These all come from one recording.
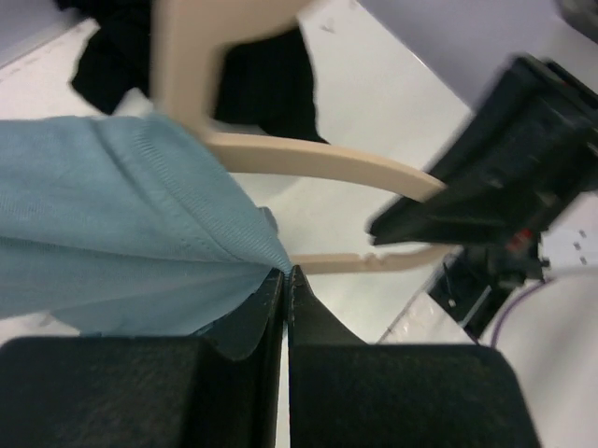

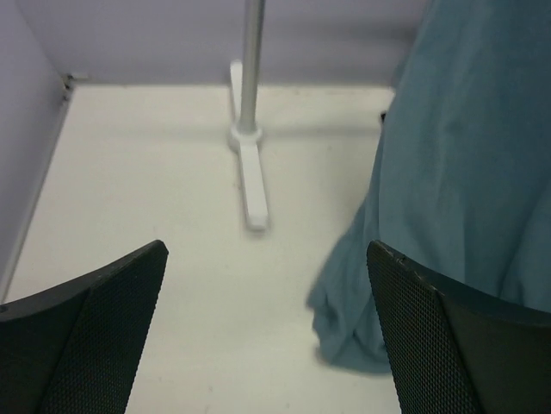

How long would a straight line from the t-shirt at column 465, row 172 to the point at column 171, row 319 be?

About 399 mm apart.

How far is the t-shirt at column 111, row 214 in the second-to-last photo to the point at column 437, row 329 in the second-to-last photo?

Close to 551 mm.

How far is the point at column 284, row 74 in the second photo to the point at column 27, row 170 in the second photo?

The distance is about 487 mm.

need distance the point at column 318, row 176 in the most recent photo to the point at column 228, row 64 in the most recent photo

Roughly 298 mm in a straight line.

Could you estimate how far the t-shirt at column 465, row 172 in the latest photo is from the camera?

The depth is 379 mm.

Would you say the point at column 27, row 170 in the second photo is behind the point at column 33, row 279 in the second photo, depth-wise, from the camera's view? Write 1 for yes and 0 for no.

1

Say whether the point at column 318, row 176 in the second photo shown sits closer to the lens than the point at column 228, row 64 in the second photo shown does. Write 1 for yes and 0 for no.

1

